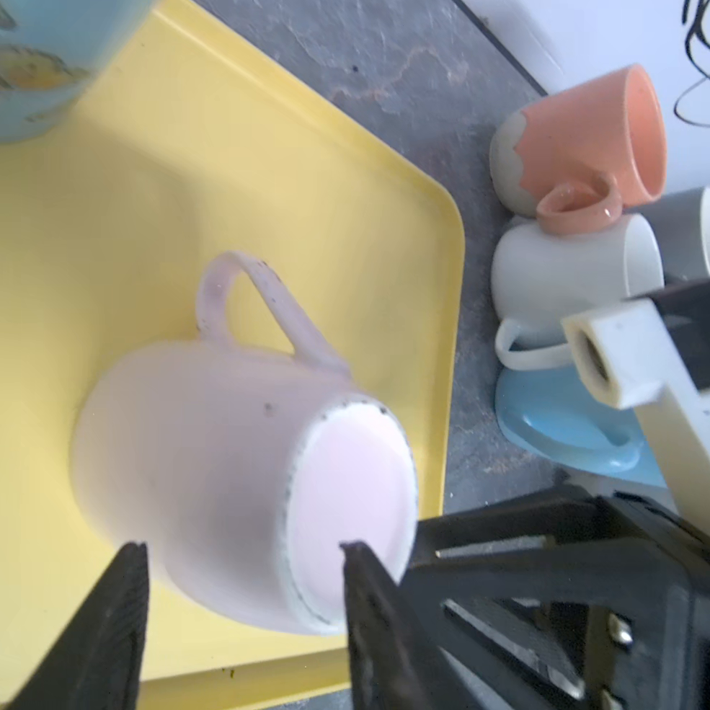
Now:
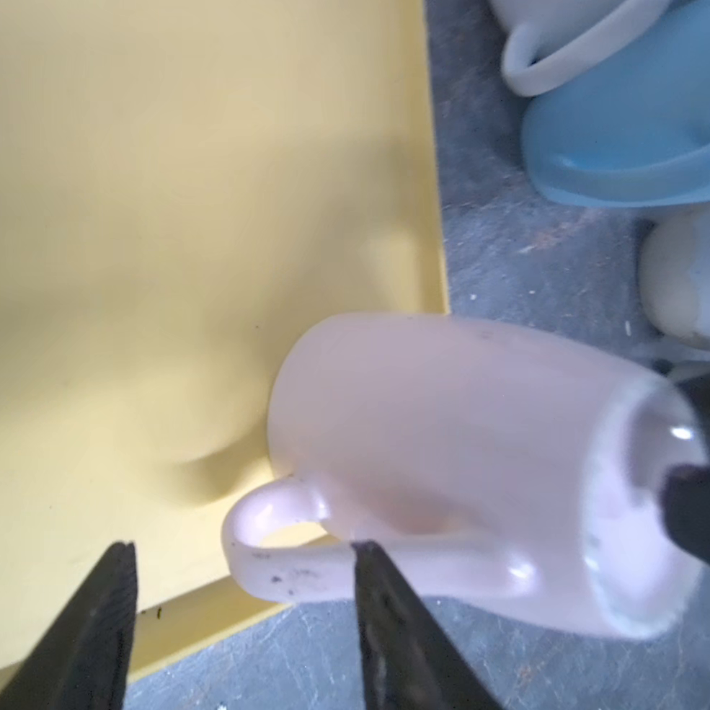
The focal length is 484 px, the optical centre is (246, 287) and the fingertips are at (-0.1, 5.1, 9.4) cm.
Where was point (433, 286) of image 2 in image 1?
[435, 489]
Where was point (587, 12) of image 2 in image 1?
[550, 331]
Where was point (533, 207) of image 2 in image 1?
[495, 440]
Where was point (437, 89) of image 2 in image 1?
[457, 343]
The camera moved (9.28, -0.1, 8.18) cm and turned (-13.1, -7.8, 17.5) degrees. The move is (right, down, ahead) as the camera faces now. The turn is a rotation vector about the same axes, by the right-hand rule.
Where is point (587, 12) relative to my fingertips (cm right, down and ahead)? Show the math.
Match in image 1: (550, 331)
Lens distortion: small, but non-square pixels can throw off triangulation
Estimated depth ≈ 21.5 cm
Right of the camera ≈ 15.2 cm
Down from the camera ≈ -11.5 cm
Offset = (right, down, depth) − fingertips = (15.2, -11.5, 21.5) − (-0.1, 5.1, 9.4) = (15.3, -16.6, 12.1) cm
Between the fingers? no
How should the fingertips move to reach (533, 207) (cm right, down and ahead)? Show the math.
Match in image 1: (495, 440)
Lens distortion: small
Without the rotation = (495, 440) rotated by (13.1, 7.8, -17.5) degrees = (596, 239)
Disparity in x = 596 − 533 = 63 px
Pixels from centre = 596 − 246 = 350 px
Depth = (focal length × move right − pixels from centre × move ahead) ÷ disparity = (484 × 9.28 − 350 × 8.18) ÷ 63 = (4491.52 − 2863) ÷ 63 = 1628.52 ÷ 63 = 25.8 cm
Right of the camera ≈ 15.3 cm
Down from the camera ≈ -4.0 cm
Offset = (right, down, depth) − fingertips = (15.3, -4.0, 25.8) − (-0.1, 5.1, 9.4) = (15.4, -9.1, 16.4) cm
Between the fingers? no
